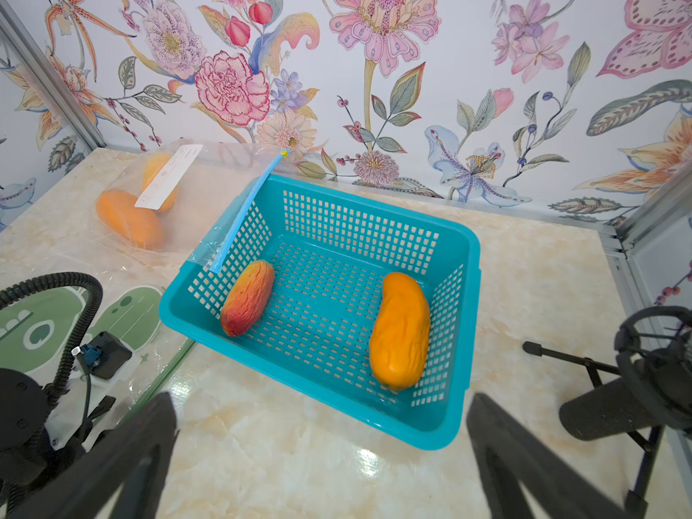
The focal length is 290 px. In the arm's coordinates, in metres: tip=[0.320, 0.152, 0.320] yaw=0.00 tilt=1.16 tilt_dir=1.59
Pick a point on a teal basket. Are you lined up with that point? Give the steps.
Teal basket: at (474, 288)
Spot straight below the gripper: (340, 481)
Offset right in the picture ≈ 0.166 m
Offset up in the picture ≈ 0.166 m
Picture right, in the arm's axes = (cos(yaw), sin(yaw)) = (cos(0.00), sin(0.00)) = (1.000, 0.000)
Picture up, in the arm's axes = (-sin(yaw), cos(yaw)) = (0.000, 1.000)
Move = offset right × picture right + offset up × picture up = 0.166 × (1.000, 0.000) + 0.166 × (0.000, 1.000) = (0.166, 0.166) m
New position = tip + move = (0.320, 0.152) + (0.166, 0.166) = (0.486, 0.318) m
Length of the move = √(0.166² + 0.166²) = 0.235 m
Lined up (within 0.02 m)? 0.235 ≥ 0.02, so no
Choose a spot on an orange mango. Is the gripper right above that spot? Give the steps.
Orange mango: at (401, 329)
Spot straight below the gripper: (340, 481)
Offset right in the picture ≈ 0.081 m
Offset up in the picture ≈ 0.138 m
Picture right, in the arm's axes = (cos(yaw), sin(yaw)) = (cos(0.00), sin(0.00)) = (1.000, 0.000)
Picture up, in the arm's axes = (-sin(yaw), cos(yaw)) = (0.000, 1.000)
Move = offset right × picture right + offset up × picture up = 0.081 × (1.000, 0.000) + 0.138 × (0.000, 1.000) = (0.081, 0.138) m
New position = tip + move = (0.320, 0.152) + (0.081, 0.138) = (0.401, 0.290) m
Length of the move = √(0.081² + 0.138²) = 0.160 m
Lined up (within 0.02 m)? 0.160 ≥ 0.02, so no
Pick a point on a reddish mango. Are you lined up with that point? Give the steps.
Reddish mango: at (247, 297)
Spot straight below the gripper: (340, 481)
Offset right in the picture ≈ -0.124 m
Offset up in the picture ≈ 0.191 m
Picture right, in the arm's axes = (cos(yaw), sin(yaw)) = (cos(0.00), sin(0.00)) = (1.000, 0.000)
Picture up, in the arm's axes = (-sin(yaw), cos(yaw)) = (0.000, 1.000)
Move = offset right × picture right + offset up × picture up = -0.124 × (1.000, 0.000) + 0.191 × (0.000, 1.000) = (-0.124, 0.191) m
New position = tip + move = (0.320, 0.152) + (-0.124, 0.191) = (0.196, 0.343) m
Length of the move = √((-0.124)² + 0.191²) = 0.228 m
Lined up (within 0.02 m)? 0.228 ≥ 0.02, so no
